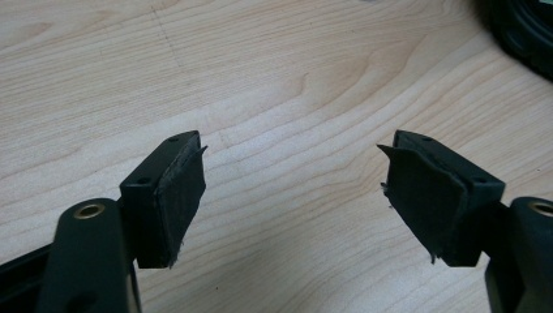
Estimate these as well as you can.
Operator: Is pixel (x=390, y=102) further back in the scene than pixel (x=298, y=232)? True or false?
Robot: true
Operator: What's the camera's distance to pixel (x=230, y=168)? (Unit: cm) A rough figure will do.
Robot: 15 centimeters
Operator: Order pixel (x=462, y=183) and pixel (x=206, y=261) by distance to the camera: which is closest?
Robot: pixel (x=462, y=183)
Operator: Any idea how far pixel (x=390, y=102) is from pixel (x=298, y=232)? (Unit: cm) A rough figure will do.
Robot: 10 centimeters
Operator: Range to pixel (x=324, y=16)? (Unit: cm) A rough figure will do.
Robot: 21 centimeters
